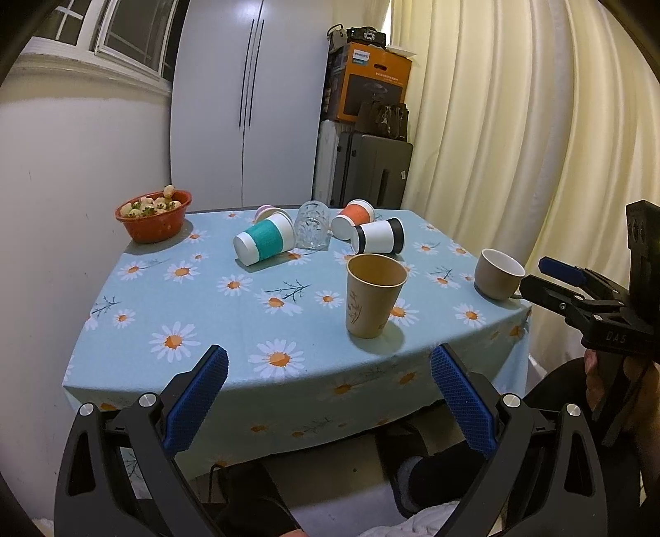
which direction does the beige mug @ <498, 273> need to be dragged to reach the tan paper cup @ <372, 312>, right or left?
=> left
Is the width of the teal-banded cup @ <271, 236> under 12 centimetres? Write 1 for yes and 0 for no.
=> 1
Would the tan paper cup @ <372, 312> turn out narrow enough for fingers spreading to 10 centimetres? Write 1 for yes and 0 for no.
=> 1
